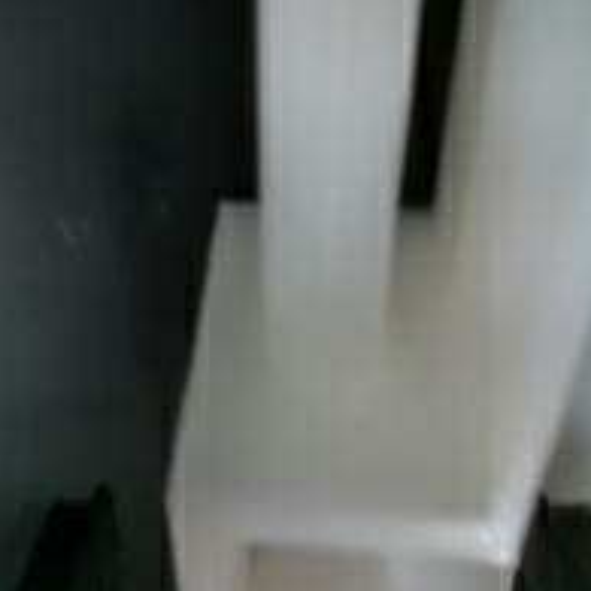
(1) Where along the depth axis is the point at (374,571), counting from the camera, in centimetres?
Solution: Its depth is about 9.4 cm.
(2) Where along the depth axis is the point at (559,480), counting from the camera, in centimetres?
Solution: Its depth is about 8.7 cm.
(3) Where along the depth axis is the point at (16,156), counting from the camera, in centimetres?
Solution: Its depth is about 6.9 cm.
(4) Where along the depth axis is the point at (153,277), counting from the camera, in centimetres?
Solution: Its depth is about 7.6 cm.
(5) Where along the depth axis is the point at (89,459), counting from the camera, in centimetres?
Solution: Its depth is about 9.3 cm.
